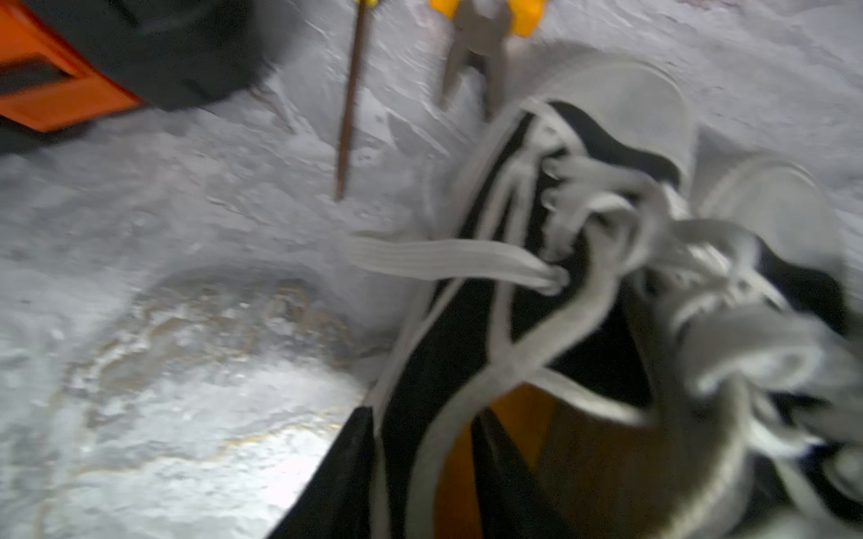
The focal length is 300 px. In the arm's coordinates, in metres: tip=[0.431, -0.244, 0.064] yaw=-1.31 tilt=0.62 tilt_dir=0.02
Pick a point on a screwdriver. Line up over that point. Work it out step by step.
Screwdriver: at (349, 108)
Going straight down, the gripper lands at: (407, 382)
Error right in the picture ≈ -0.030 m
Error up in the picture ≈ 0.126 m
Picture right, in the arm's axes = (cos(yaw), sin(yaw)) = (cos(-1.31), sin(-1.31)) = (0.258, -0.966)
Picture up, in the arm's axes = (-sin(yaw), cos(yaw)) = (0.966, 0.258)
Move = error right × picture right + error up × picture up = -0.030 × (0.258, -0.966) + 0.126 × (0.966, 0.258) = (0.114, 0.061) m
Goal = tip + move = (0.431, -0.244) + (0.114, 0.061) = (0.545, -0.183) m
Distance to move = √(0.114² + 0.061²) = 0.129 m
Already lined up (within 0.02 m)? 0.129 ≥ 0.02, so no
